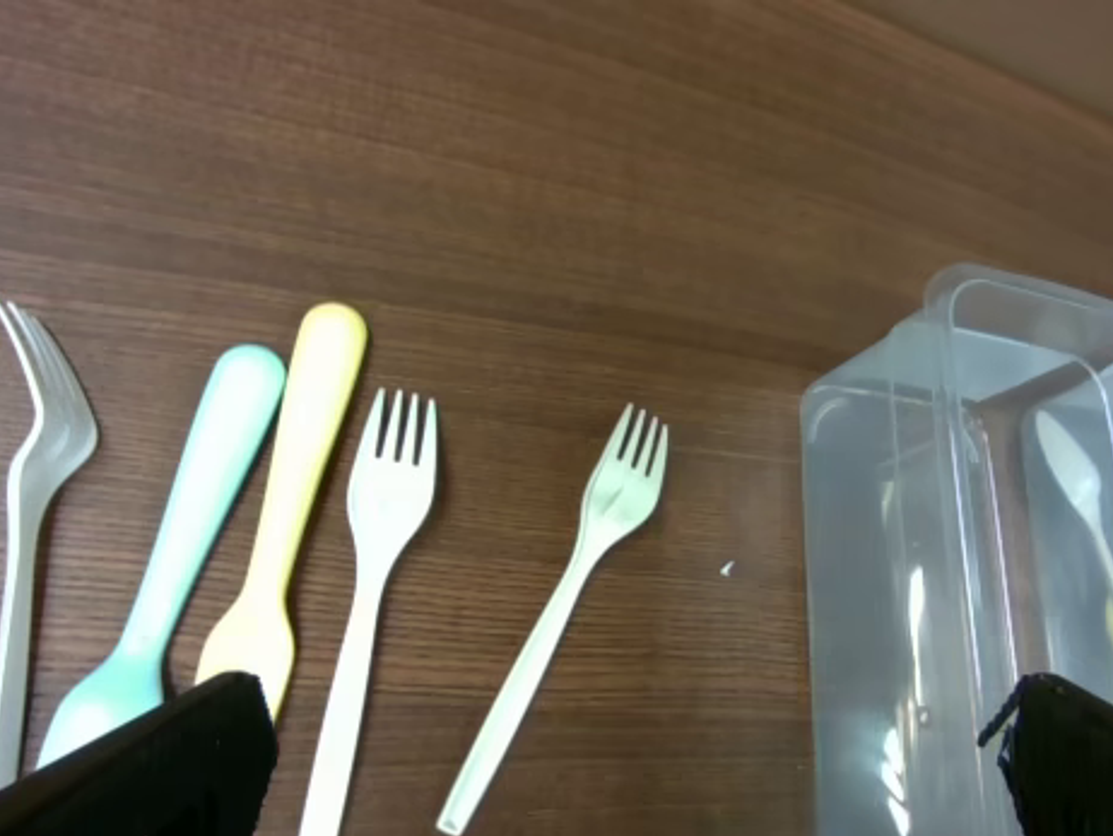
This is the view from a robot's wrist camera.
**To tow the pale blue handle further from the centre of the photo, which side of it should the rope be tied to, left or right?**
left

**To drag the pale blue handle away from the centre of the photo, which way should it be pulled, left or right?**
left

